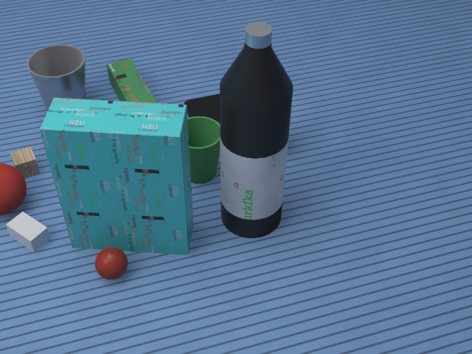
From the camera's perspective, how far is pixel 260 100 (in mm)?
722

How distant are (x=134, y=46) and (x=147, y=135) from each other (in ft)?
1.83

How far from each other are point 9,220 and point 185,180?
0.972 feet

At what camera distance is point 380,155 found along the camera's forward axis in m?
1.01

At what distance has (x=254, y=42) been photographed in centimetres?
69.6

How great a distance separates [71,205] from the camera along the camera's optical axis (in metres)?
0.81

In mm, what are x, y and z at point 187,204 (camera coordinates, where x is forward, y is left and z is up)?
(824, 63, -36)

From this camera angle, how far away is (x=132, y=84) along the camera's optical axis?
1.07 m

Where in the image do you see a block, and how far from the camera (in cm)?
[28, 231], 86.2 cm

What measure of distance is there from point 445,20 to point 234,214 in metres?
0.72

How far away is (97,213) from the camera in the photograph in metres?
0.82

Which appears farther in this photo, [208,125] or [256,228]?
[208,125]

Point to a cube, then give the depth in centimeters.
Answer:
[25, 162], 94.8 centimeters

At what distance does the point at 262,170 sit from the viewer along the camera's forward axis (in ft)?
2.61

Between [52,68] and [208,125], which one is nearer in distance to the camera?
[208,125]

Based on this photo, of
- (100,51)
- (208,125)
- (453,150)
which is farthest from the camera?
(100,51)

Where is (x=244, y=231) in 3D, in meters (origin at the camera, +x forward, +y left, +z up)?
(0.881, -0.012, -0.076)

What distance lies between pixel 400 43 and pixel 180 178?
0.67m

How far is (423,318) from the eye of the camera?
801mm
